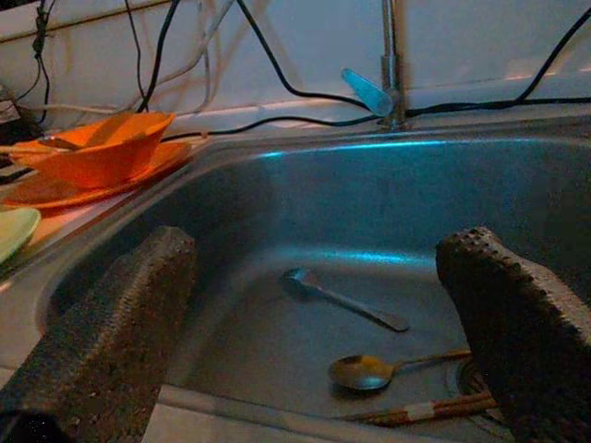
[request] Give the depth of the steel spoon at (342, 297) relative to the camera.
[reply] Approximately 47 cm
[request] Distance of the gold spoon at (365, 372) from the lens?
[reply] Approximately 37 cm
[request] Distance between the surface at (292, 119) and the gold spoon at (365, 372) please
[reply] Approximately 37 cm
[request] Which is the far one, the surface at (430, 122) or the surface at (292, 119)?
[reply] The surface at (292, 119)
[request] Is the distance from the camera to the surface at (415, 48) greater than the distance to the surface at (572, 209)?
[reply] Yes
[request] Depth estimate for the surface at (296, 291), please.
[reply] Approximately 50 cm
